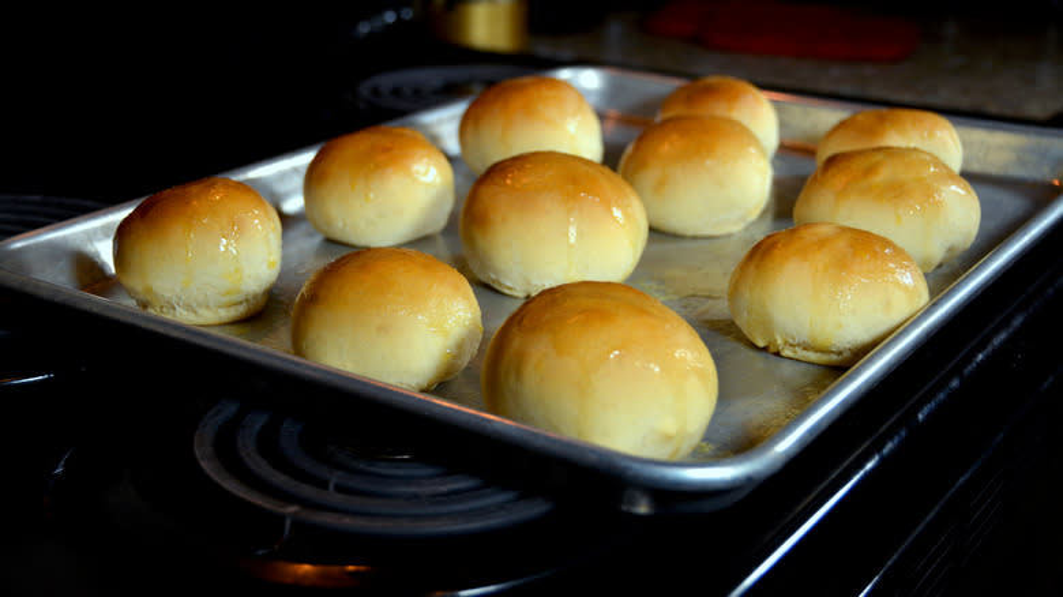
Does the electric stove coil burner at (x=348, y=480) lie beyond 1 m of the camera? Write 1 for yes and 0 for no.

0

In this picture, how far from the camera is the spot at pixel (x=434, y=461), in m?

0.586 m

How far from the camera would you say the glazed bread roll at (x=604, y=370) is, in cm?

60.7 cm

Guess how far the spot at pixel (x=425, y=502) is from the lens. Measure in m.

0.561 m

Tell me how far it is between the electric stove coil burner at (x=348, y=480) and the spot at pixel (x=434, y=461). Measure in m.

0.035 m

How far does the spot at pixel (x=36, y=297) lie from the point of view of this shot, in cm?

67.5 cm

